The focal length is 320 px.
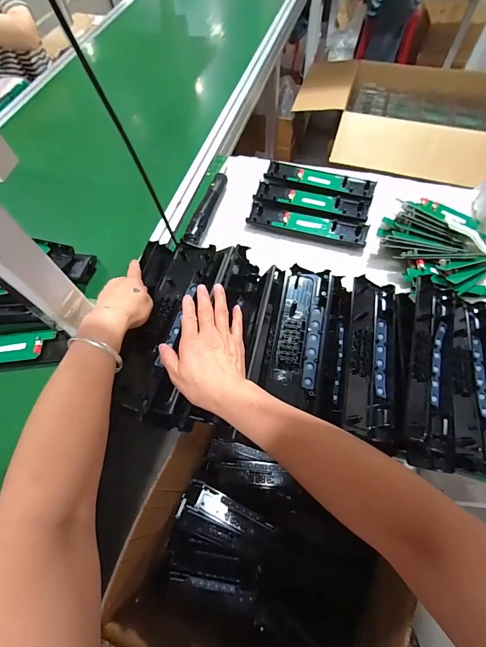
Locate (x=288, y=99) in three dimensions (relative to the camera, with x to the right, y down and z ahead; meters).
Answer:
(0.221, -1.101, 1.558)

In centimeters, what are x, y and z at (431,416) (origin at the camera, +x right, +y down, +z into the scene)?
(25.2, 12.4, 42.4)

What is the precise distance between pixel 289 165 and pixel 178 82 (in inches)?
44.38

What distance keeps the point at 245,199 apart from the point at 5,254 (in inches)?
20.63

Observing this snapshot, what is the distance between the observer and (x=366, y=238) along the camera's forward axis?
639 millimetres

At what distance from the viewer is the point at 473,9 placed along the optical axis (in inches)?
63.91

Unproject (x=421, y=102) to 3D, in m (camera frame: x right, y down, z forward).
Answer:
(0.881, -1.091, 1.566)

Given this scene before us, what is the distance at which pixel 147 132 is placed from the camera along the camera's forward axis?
1.256 meters

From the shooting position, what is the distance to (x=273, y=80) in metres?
1.255

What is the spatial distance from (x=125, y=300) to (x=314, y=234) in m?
0.428

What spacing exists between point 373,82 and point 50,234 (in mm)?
1753

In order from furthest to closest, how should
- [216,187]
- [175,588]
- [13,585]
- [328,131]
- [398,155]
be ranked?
[328,131] > [398,155] > [175,588] > [216,187] > [13,585]

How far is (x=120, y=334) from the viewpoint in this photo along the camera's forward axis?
0.336 meters

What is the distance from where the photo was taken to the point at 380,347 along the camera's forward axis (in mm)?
480

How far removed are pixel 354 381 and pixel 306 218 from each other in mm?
370

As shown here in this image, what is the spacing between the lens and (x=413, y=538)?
9.55 inches

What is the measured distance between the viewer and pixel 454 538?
0.227m

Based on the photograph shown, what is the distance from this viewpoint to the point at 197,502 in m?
0.942

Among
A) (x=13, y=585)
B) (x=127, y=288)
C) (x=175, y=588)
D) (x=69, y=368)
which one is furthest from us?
(x=175, y=588)

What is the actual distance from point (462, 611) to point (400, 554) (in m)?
0.050

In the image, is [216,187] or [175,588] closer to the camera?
[216,187]

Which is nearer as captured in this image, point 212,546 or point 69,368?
point 69,368
